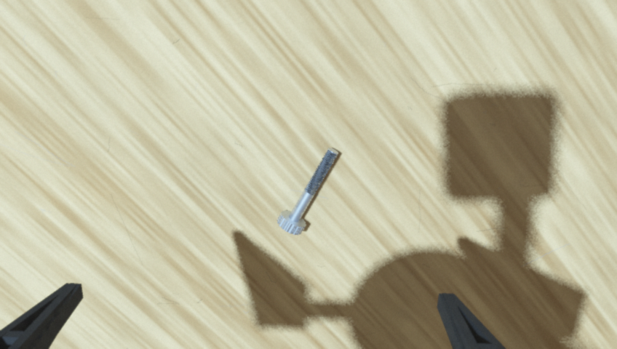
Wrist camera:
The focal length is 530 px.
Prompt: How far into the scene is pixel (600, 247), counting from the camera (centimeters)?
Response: 23.7 cm

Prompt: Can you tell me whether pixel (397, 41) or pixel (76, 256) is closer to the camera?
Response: Pixel (397, 41)

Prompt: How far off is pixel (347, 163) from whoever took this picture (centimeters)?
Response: 22.3 cm

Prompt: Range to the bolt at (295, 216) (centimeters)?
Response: 22.3 cm

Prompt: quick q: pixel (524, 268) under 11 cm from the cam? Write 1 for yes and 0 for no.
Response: 0

